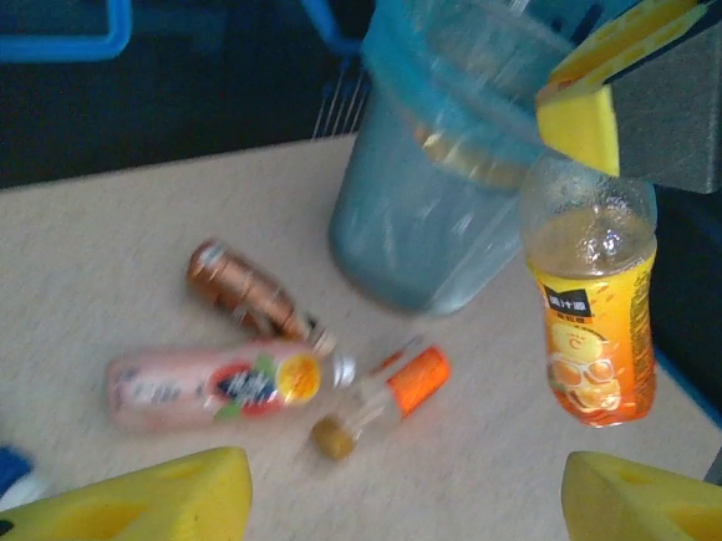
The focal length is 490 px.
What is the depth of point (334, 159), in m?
0.724
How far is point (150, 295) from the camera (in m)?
0.483
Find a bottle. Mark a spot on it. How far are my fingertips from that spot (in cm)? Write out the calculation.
Where the fingertips would meet: pixel (404, 475), depth ≈ 9.3 cm
Bottle: pixel (588, 220), depth ≈ 22.8 cm
Ahead = object depth - fingertip depth = 22.8 - 9.3 = 13.5 cm
Right of the fingertips ≈ 8.8 cm
Down from the fingertips ≈ -7.1 cm
Total distance = √(ahead² + right² + down²) = √(13.5² + 8.8² + (-7.1)²) = 17.6 cm
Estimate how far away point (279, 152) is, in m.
0.686
